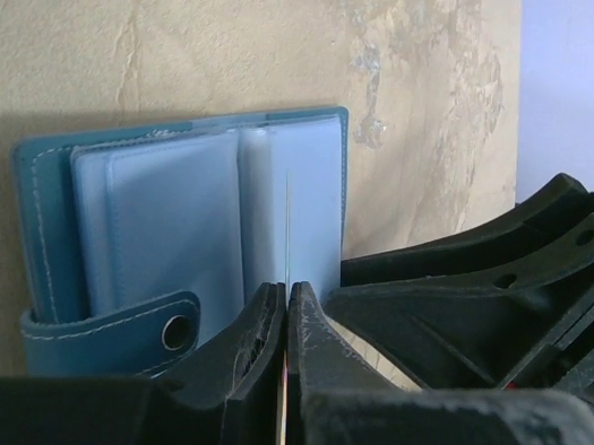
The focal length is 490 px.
Roughly how far is the surface at <396, 230> from the surface at <345, 200> in the actual scene, in cm? Answer in a sentence. -> The actual distance between the surface at <396, 230> and the surface at <345, 200> is close to 7.7 cm.
distance the surface at <60, 320> and the surface at <303, 132>
I need it in cm. Answer in a sentence. -> As the crow flies, the surface at <60, 320> to the surface at <303, 132> is 11.1 cm.
Find the distance between the surface at <369, 44> and the camera. I need it in cm. Answer in a sentence. -> In this image, the depth of the surface at <369, 44> is roughly 25.3 cm.
Tell me which of the surface at <303, 132> and the surface at <396, 230> sits nearer to the lens. Answer in a sentence. -> Between the surface at <303, 132> and the surface at <396, 230>, the one more in the foreground is the surface at <303, 132>.
The surface at <209, 92>: more than 32 cm from the lens or not? Write 1 for yes and 0 for no. -> 0
What's the depth to the surface at <345, 200>, in cm? Answer in a sentence. -> The distance between the lens and the surface at <345, 200> is 25.4 cm.
Give me the depth of the surface at <60, 320>. I need it in cm. Answer in a sentence. -> Measured from the camera, the surface at <60, 320> is 11.8 cm away.
